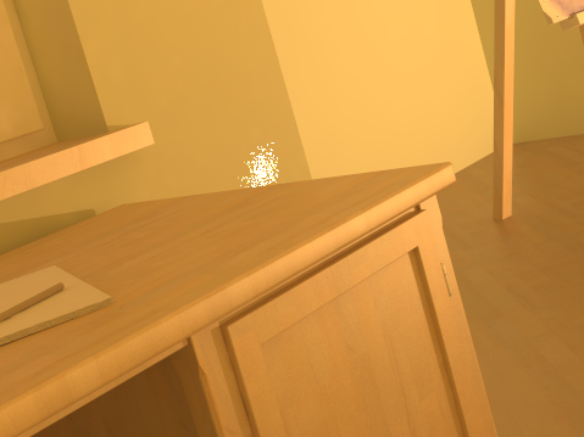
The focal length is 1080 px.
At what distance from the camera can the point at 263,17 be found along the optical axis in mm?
2169

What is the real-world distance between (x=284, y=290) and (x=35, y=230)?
0.71 m

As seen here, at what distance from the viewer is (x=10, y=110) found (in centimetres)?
188

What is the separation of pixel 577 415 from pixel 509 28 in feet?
5.80

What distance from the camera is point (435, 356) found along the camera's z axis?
1.36 m

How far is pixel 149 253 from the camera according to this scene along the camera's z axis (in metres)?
1.35

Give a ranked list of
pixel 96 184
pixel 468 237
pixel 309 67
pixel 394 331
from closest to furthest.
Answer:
1. pixel 394 331
2. pixel 96 184
3. pixel 468 237
4. pixel 309 67

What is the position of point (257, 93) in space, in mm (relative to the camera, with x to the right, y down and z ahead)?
(-67, -249, 2143)

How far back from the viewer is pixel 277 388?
116 cm

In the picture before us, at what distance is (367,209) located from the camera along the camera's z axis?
1.25 m

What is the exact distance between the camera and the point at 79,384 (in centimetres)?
95

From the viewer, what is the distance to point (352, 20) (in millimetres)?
4594

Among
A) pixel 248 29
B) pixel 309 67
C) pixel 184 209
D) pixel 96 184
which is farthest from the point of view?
pixel 309 67

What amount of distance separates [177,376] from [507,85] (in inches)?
110

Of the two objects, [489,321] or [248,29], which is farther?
[489,321]

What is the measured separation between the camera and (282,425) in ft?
3.76

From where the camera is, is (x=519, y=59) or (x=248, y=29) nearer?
(x=248, y=29)

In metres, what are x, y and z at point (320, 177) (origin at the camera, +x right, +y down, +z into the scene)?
(0.11, -0.17, 4.37)

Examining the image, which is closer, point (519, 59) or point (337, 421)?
point (337, 421)

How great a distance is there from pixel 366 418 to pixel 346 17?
3487 mm

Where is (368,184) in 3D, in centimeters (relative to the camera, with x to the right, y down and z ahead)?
(10, -4, 139)

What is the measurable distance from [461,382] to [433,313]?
10 cm

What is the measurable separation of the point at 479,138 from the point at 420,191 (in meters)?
4.01
